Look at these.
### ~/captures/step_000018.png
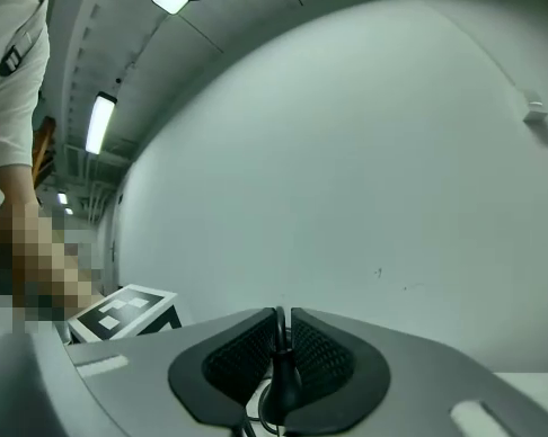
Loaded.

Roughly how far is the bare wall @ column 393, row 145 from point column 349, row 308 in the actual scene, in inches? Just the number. 16.0
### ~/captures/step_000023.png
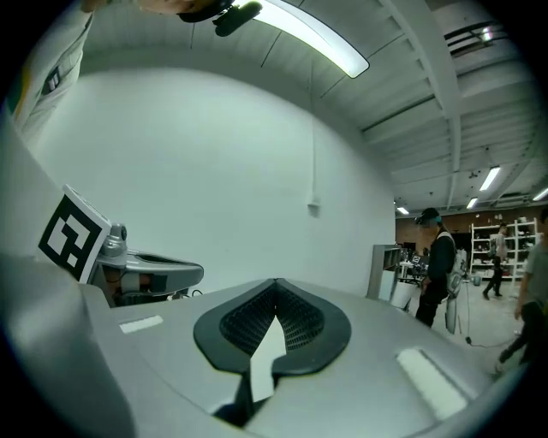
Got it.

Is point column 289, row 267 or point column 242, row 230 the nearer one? point column 242, row 230
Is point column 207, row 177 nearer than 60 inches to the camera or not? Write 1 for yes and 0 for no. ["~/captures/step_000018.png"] 1
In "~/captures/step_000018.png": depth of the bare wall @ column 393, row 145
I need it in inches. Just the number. 13.3
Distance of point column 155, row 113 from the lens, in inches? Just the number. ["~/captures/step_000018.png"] 61.8
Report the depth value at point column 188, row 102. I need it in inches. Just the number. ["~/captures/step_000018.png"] 42.9
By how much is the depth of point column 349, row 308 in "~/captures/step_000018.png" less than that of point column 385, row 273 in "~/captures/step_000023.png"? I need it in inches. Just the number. 30.5
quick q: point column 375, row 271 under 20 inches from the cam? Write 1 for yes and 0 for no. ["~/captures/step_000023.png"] 0
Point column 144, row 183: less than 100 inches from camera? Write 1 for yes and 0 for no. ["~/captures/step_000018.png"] 1
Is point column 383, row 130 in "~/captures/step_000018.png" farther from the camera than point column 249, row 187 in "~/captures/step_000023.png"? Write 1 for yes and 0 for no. 0
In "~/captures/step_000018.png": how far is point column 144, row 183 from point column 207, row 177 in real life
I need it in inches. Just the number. 40.2
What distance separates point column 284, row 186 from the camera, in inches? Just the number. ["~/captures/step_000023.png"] 31.7
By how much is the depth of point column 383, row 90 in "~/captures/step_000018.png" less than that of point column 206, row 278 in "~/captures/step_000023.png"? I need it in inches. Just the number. 8.0
